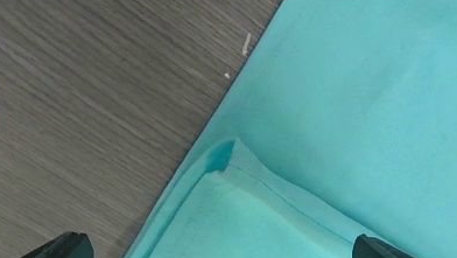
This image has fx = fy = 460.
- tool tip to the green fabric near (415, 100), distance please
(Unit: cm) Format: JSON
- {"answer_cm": 15.0}
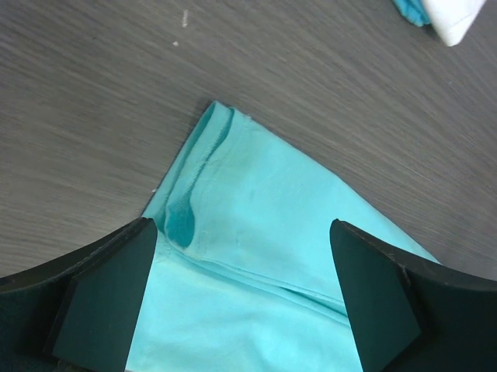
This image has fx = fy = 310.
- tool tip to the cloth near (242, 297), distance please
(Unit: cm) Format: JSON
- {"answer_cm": 14.1}
